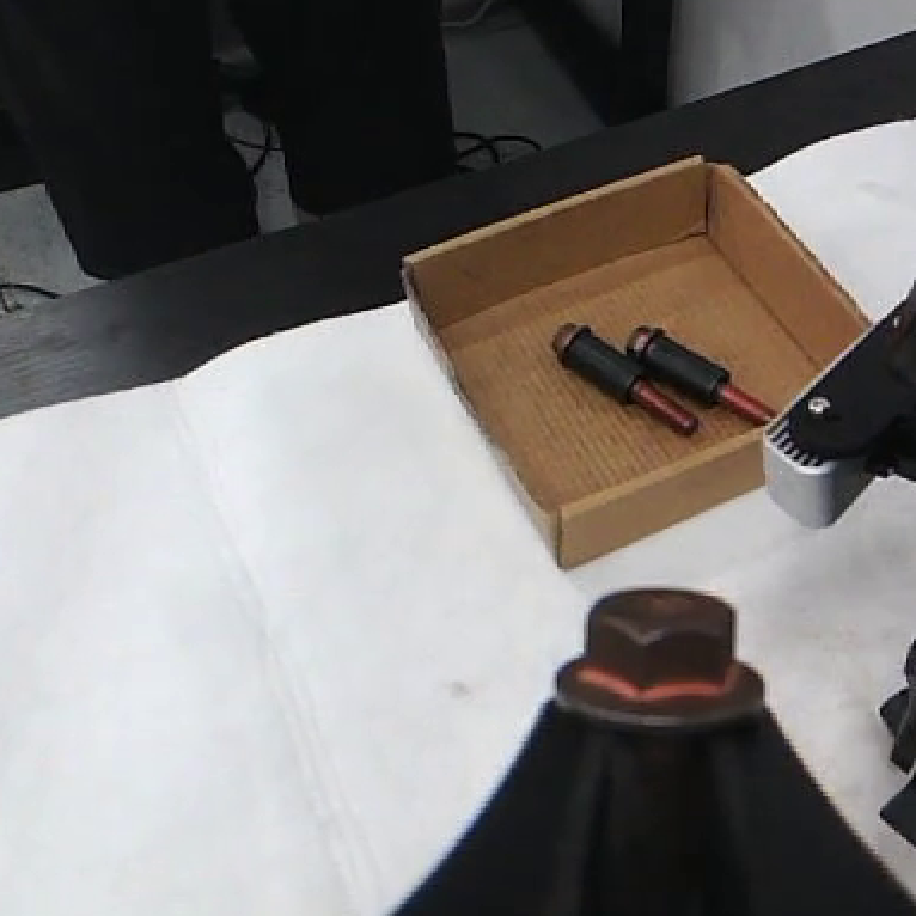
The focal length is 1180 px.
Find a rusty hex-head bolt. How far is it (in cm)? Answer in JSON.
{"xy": [658, 663], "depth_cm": 10.4}
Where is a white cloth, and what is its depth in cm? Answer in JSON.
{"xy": [216, 634], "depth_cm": 43.7}
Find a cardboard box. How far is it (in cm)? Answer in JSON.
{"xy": [673, 247], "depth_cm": 56.6}
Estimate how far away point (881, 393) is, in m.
0.30
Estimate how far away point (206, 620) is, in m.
0.44
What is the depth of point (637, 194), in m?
0.54
